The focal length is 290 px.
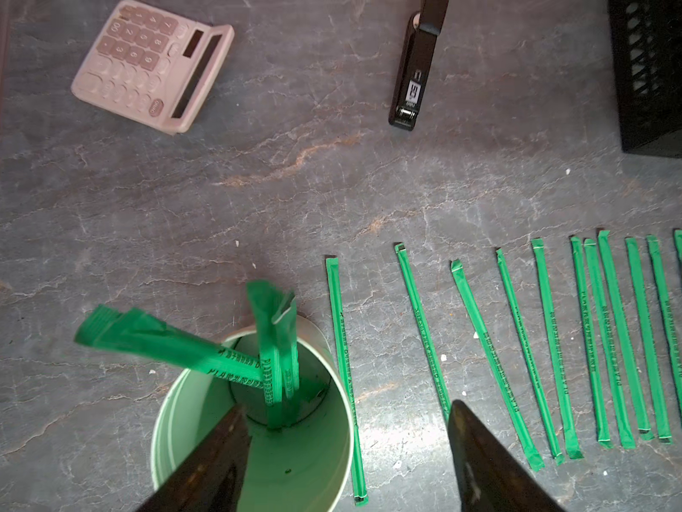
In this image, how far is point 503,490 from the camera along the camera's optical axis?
6.2cm

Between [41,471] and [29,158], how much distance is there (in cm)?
28.4

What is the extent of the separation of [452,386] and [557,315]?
159 mm

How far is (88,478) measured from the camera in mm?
275

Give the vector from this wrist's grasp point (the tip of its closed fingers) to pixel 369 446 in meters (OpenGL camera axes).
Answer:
(0.028, -0.140, -0.211)

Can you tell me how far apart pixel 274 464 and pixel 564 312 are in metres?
0.361

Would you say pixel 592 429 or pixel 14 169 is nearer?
pixel 14 169

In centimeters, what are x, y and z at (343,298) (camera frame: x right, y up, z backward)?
(0.3, -4.5, -32.0)

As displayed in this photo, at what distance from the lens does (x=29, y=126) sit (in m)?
0.303

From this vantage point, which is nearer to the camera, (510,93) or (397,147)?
(397,147)

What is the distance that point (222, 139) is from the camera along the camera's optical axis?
32.5cm

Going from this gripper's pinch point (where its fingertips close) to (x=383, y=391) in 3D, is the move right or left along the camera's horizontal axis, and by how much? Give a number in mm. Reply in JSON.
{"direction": "right", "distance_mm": 44}

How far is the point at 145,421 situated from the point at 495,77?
1.811 ft

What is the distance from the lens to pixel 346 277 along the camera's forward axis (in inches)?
12.74

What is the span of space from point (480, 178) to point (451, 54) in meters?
0.161

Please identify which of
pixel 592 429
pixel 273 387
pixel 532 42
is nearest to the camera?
pixel 273 387

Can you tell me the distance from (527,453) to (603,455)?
3.99 inches

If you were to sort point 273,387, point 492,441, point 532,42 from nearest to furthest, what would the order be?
point 492,441 < point 273,387 < point 532,42

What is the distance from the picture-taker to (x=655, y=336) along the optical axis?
36.1cm

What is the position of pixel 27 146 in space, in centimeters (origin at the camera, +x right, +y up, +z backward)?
(-32.1, 10.5, -30.0)

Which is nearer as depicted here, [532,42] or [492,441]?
[492,441]

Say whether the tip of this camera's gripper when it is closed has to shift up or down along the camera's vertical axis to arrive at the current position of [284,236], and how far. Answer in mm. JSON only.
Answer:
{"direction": "up", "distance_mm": 70}

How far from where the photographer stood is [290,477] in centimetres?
20.9

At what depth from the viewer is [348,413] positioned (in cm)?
15.8

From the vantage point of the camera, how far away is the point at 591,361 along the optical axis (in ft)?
1.123

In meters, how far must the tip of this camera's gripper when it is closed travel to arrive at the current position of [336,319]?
0.219

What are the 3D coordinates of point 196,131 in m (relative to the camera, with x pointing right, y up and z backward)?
(-0.160, 0.130, -0.322)
